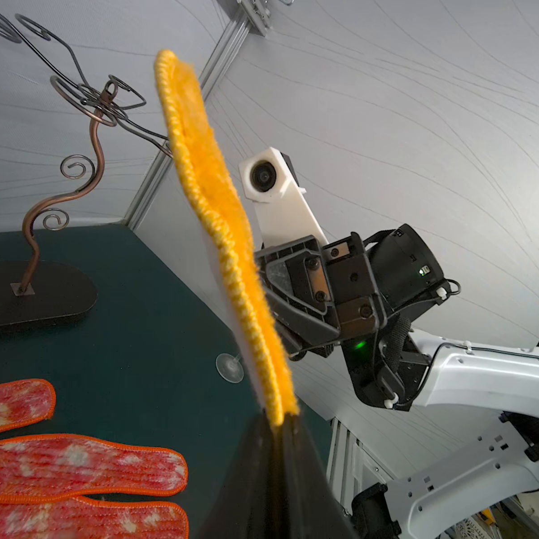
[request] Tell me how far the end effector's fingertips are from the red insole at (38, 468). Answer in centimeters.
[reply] The gap between the jaw tips and the red insole at (38, 468) is about 37.9 cm.
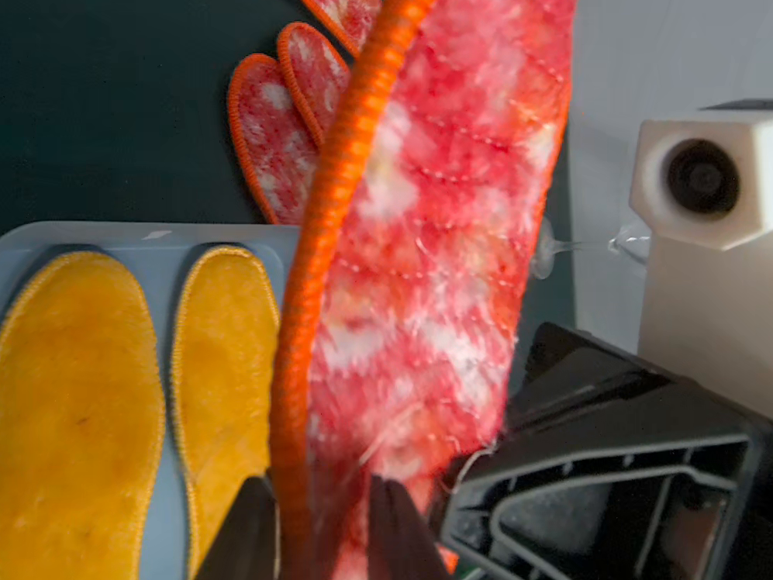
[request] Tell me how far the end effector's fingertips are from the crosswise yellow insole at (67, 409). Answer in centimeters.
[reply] The gap between the jaw tips and the crosswise yellow insole at (67, 409) is about 17.1 cm.
